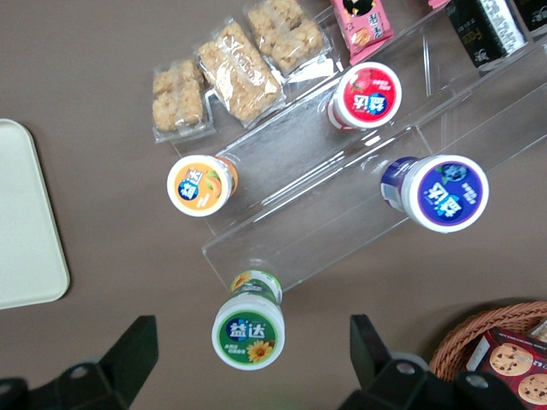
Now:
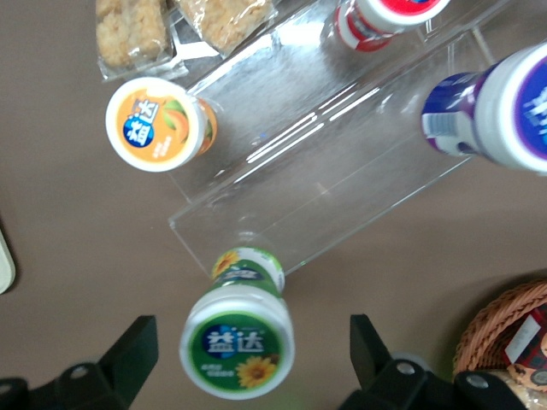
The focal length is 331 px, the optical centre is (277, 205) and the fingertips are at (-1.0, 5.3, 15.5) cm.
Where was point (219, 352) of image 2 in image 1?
[236, 336]
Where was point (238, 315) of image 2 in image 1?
[249, 312]
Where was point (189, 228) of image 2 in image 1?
[216, 255]
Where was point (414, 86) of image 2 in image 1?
[377, 162]
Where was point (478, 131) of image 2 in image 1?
[403, 204]
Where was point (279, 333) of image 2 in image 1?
[275, 326]
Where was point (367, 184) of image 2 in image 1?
[343, 228]
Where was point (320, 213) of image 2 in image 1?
[310, 247]
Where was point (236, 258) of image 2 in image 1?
[248, 277]
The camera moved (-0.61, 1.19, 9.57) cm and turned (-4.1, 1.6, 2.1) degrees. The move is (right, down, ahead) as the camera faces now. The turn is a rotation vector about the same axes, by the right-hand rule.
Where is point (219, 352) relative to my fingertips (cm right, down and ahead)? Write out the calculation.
In image 1: (236, 336)
Lens distortion: small
With the camera's turn undone = (236, 336) rotated by (4.1, -1.6, -2.1) degrees = (232, 311)
Disparity in y = 311 - 352 = -41 px
Pixels from centre = 311 - 205 = 106 px
Depth = (focal length * move down - pixels from centre * move ahead) / disparity = (331 * 1.19 - 106 * 9.57) / (-41) = (393.89 - 1014.42) / (-41) = -620.53 / (-41) = 15.1 cm
Right of the camera = (x - centre x) * depth / focal length = (219 - 277) * 15.1 / 331 = -2.6 cm
Down from the camera = (y - centre y) * depth / focal length = (352 - 205) * 15.1 / 331 = 6.7 cm
From the fingertips = (right, down, depth) - fingertips = (-2.6, 6.7, 15.1) - (-1.0, 5.3, 15.5) = (-1.6, 1.4, -0.4) cm
Would closing now pinch that exact spot? maybe
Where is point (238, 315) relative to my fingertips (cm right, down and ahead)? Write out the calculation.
In image 1: (249, 312)
Lens distortion: small
With the camera's turn undone = (249, 312) rotated by (4.1, -1.6, -2.1) degrees = (244, 288)
Disparity in y = 288 - 315 = -27 px
Pixels from centre = 288 - 205 = 83 px
Depth = (focal length * move down - pixels from centre * move ahead) / disparity = (331 * 1.19 - 83 * 9.57) / (-27) = (393.89 - 794.31) / (-27) = -400.42 / (-27) = 14.8 cm
Right of the camera = (x - centre x) * depth / focal length = (238 - 277) * 14.8 / 331 = -1.7 cm
Down from the camera = (y - centre y) * depth / focal length = (315 - 205) * 14.8 / 331 = 4.9 cm
From the fingertips = (right, down, depth) - fingertips = (-1.7, 4.9, 14.8) - (-1.0, 5.3, 15.5) = (-0.7, -0.4, -0.7) cm
Would closing now pinch that exact spot? yes
